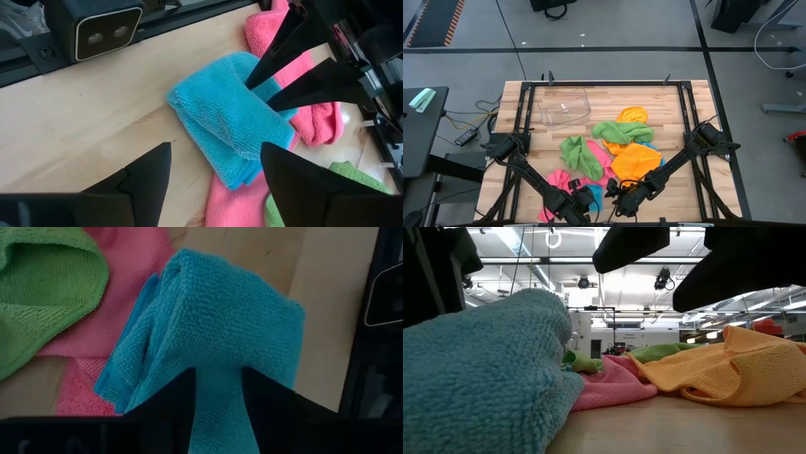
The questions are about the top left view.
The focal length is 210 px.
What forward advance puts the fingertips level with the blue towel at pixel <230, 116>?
Roughly 1.9 inches
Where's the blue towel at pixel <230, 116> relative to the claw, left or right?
Right
